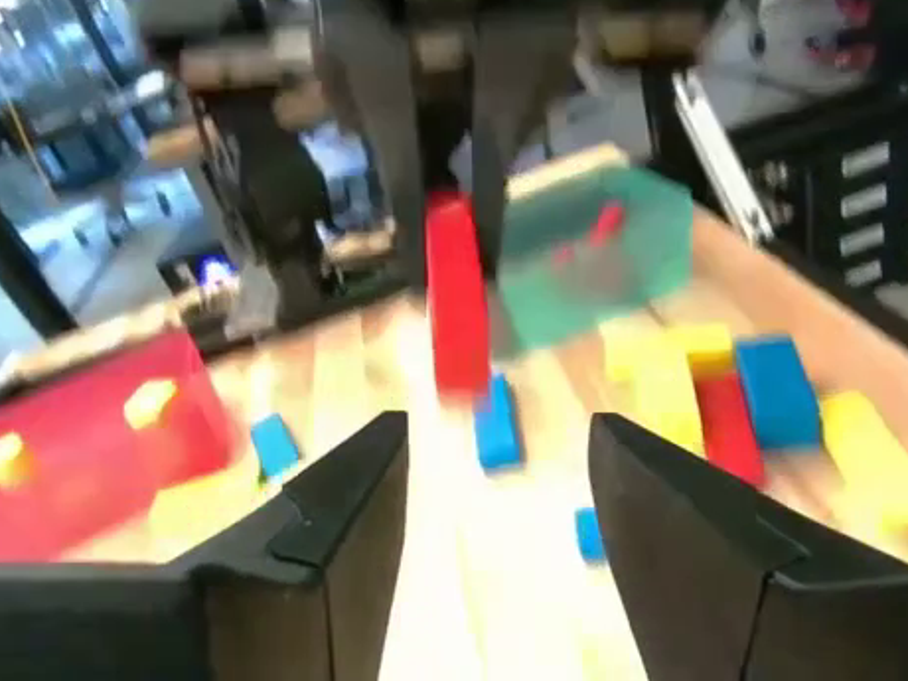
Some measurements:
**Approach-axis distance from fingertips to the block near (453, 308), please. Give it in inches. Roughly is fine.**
2 inches

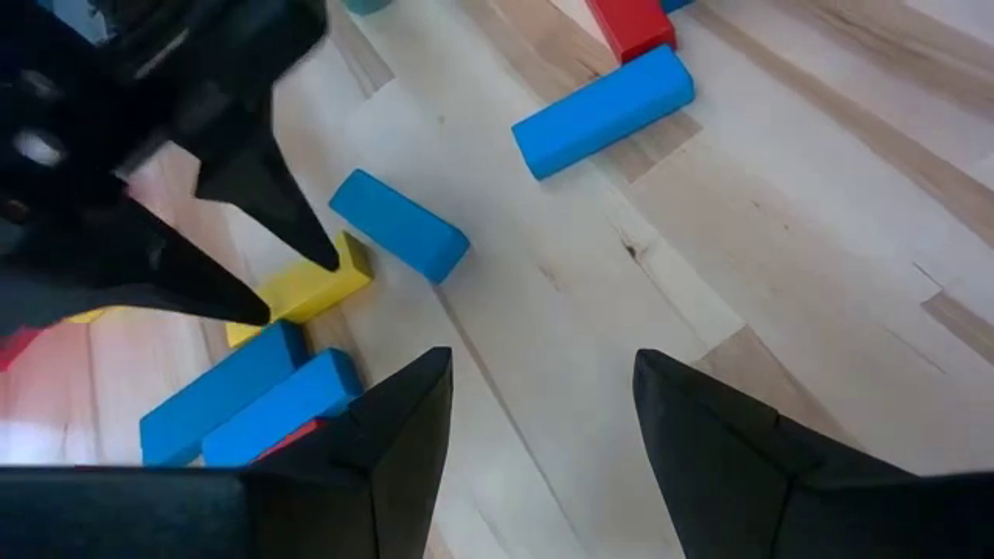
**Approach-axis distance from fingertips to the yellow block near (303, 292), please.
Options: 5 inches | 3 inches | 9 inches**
5 inches

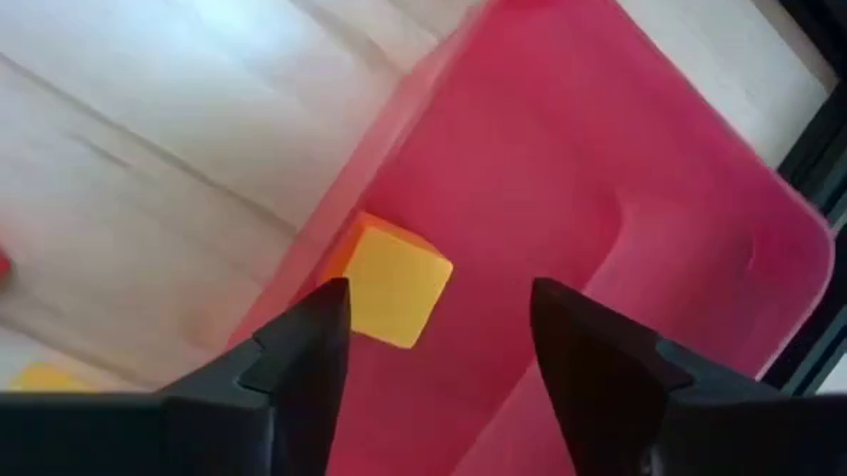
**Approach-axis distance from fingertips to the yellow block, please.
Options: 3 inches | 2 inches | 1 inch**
1 inch

